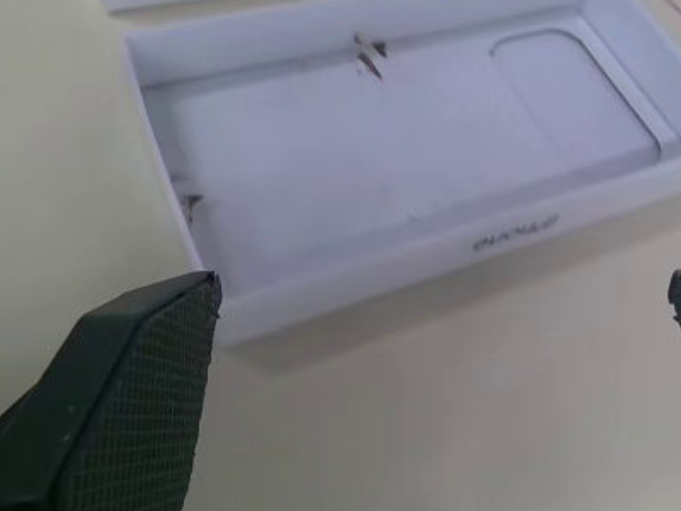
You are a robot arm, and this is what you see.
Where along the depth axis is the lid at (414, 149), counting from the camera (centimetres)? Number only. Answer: 22.5
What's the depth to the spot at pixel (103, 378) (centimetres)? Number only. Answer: 6.9
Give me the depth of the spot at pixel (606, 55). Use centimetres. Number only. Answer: 25.7
